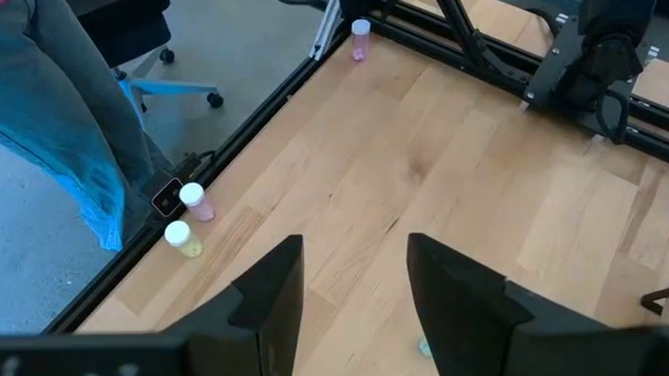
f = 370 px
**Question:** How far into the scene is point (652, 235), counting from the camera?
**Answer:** 18.1 inches.

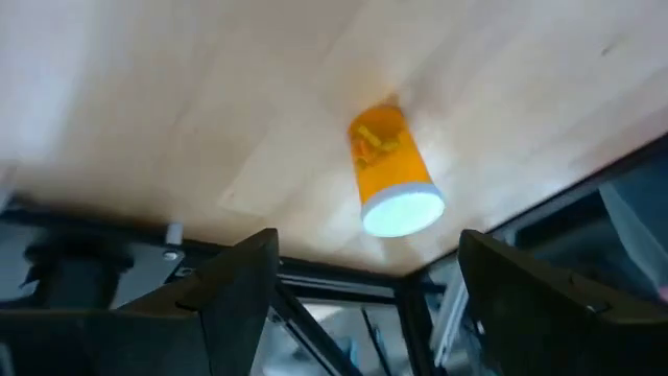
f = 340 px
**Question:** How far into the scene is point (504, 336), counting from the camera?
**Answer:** 3.2 inches.

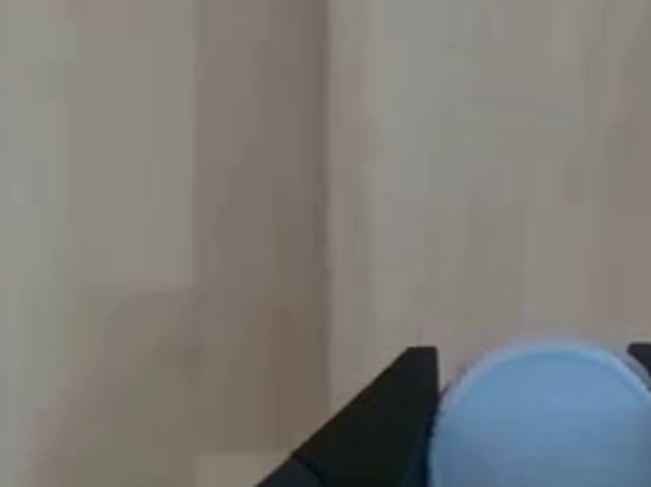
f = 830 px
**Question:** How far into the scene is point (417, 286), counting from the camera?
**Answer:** 7.9 inches.

